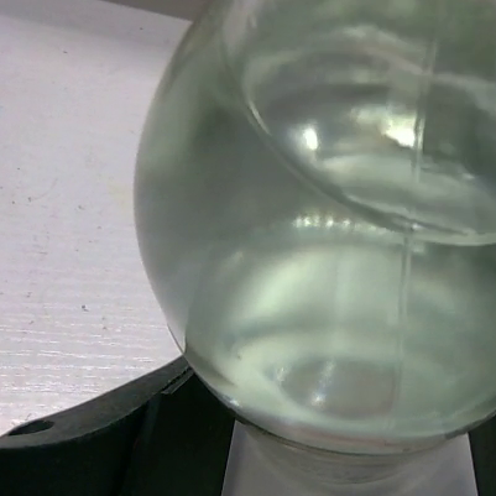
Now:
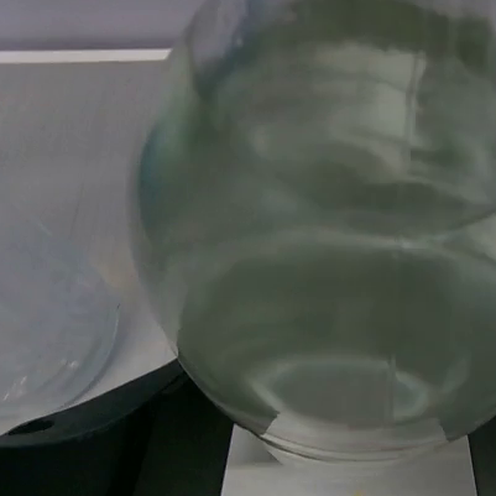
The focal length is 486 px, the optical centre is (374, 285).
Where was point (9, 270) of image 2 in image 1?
out of view
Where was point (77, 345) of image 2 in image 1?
out of view
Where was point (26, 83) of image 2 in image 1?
out of view
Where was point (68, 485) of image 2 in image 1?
on the gripper
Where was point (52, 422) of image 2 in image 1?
on the gripper
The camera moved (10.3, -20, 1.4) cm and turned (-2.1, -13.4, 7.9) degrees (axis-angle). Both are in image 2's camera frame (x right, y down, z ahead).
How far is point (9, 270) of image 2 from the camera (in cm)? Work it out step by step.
Match in image 1: out of view, so can't triangulate
Estimated depth ≈ 19.0 cm
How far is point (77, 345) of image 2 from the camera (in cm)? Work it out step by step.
Match in image 1: out of view, so can't triangulate
Estimated depth ≈ 17.8 cm
